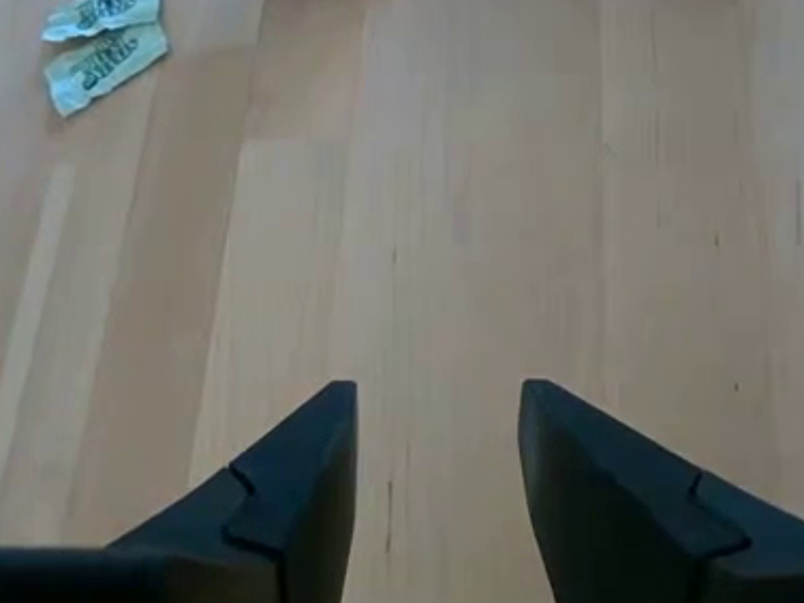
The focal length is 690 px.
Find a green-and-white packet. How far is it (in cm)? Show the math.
Pixel: (114, 56)
Opposite edges: (51, 92), (164, 32)
Size in the image = sqrt((164 - 51)^2 + (92 - 32)^2) = 128 px
True size: about 6.2 cm
Distance from the camera = focal length * true size / size in the image = 690 * 6.2 / 128 = 33.4 cm
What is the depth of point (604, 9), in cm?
26.1
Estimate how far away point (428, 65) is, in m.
0.275
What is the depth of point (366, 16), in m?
0.291
